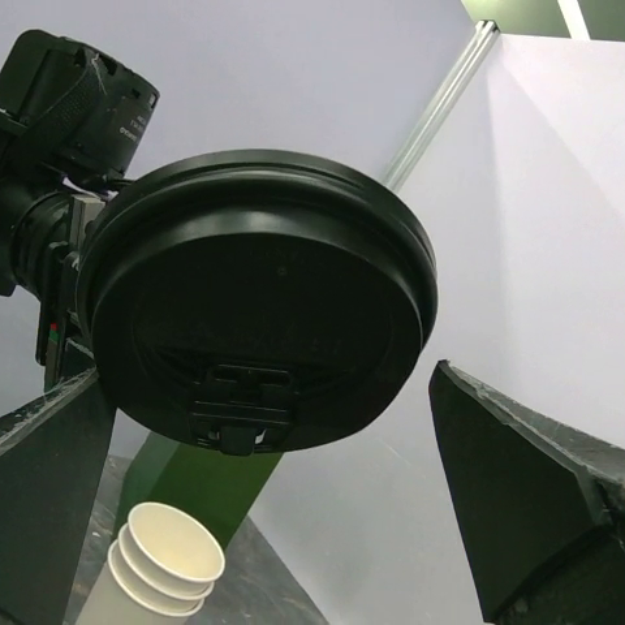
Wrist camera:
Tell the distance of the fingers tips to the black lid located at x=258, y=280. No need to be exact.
4 centimeters
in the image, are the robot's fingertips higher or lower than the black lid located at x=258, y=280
lower
